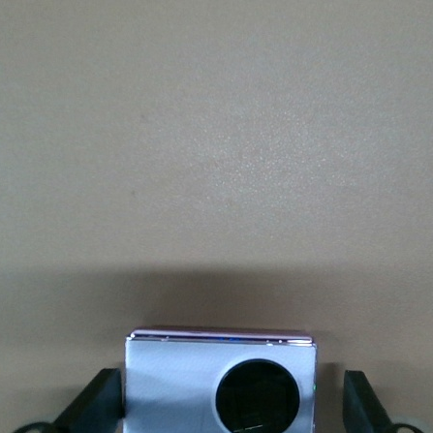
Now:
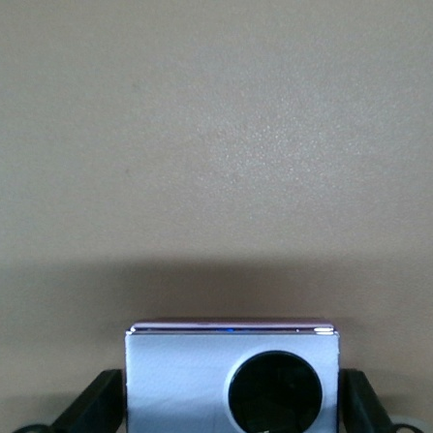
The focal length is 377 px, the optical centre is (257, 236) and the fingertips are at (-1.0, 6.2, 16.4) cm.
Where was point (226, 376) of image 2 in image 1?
[214, 380]
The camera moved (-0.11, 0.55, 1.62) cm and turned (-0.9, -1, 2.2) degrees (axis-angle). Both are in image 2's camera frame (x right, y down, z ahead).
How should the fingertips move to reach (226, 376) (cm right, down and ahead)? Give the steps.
In image 1: (214, 380)
Lens distortion: small
Corrected for the turn = (214, 380) rotated by (0.9, 1, -2.2) degrees = (226, 374)
Shift in y = 374 - 376 = -2 px, too small to triangulate
Depth ≈ 12.8 cm
Right of the camera = (x - centre x) * depth / focal length = (226 - 257) * 12.8 / 377 = -1.1 cm
Down from the camera = (y - centre y) * depth / focal length = (376 - 236) * 12.8 / 377 = 4.8 cm
From the fingertips = (right, down, depth) - fingertips = (-1.1, 4.8, 12.8) - (-1.0, 6.2, 16.4) = (-0.1, -1.4, -3.6) cm
Between the fingers? maybe
